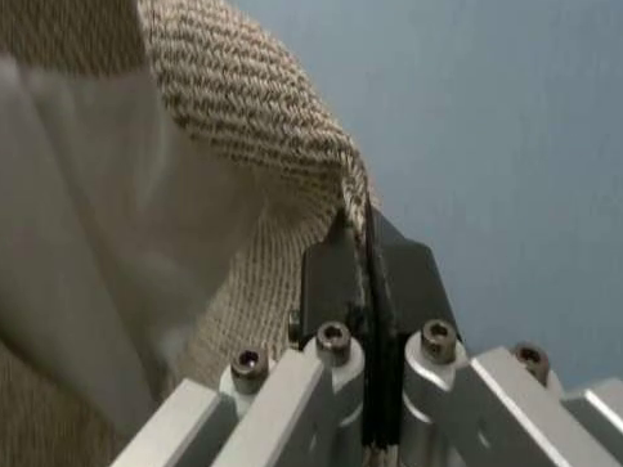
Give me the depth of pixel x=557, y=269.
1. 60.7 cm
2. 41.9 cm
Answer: 2
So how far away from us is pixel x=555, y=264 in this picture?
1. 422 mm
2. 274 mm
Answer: 1
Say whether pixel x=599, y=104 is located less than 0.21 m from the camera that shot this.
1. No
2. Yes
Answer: 1
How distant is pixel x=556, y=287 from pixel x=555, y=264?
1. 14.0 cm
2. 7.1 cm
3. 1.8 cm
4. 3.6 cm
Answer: 3
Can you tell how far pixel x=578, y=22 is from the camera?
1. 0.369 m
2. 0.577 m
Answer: 1
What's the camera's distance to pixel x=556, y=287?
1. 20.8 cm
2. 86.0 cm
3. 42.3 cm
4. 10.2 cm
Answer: 3
